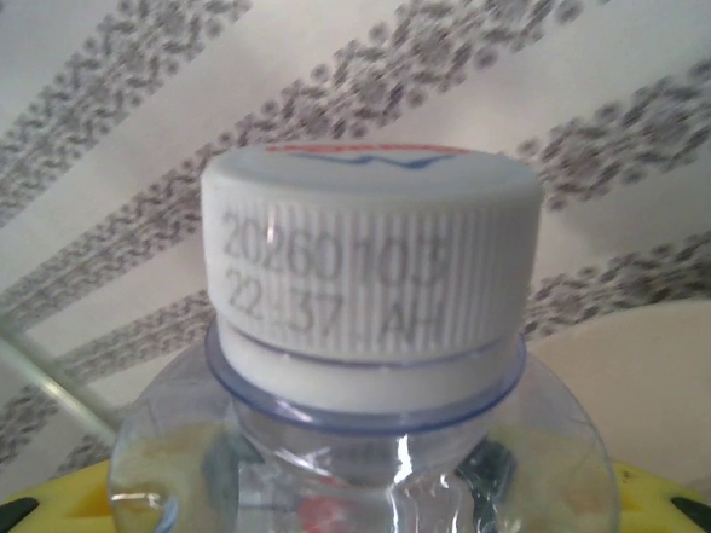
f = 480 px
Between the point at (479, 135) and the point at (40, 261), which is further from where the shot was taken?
I'd go with the point at (40, 261).
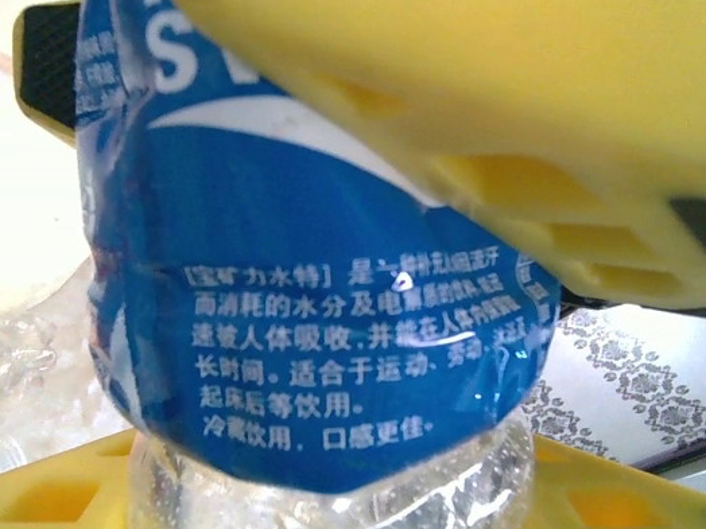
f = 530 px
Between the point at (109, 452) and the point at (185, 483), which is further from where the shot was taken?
I'd go with the point at (109, 452).
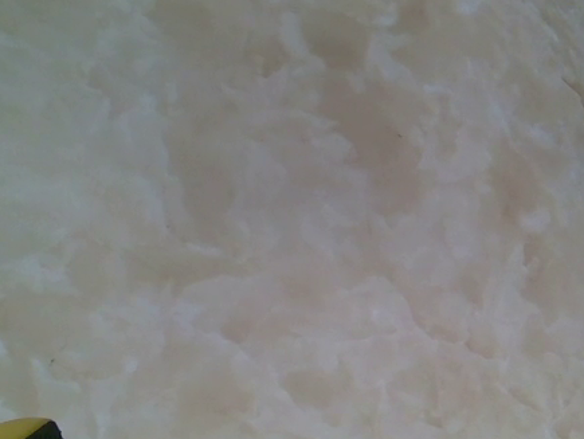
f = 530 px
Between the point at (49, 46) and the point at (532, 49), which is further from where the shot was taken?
I'd go with the point at (532, 49).
